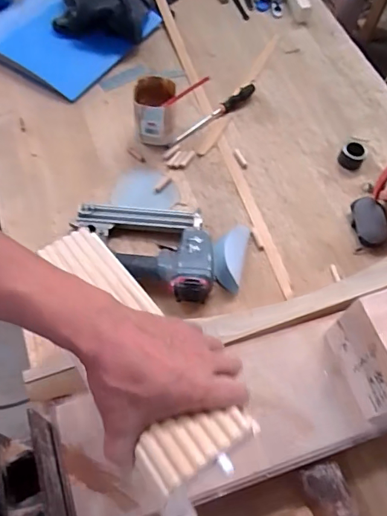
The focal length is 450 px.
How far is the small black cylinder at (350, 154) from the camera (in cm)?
84.2
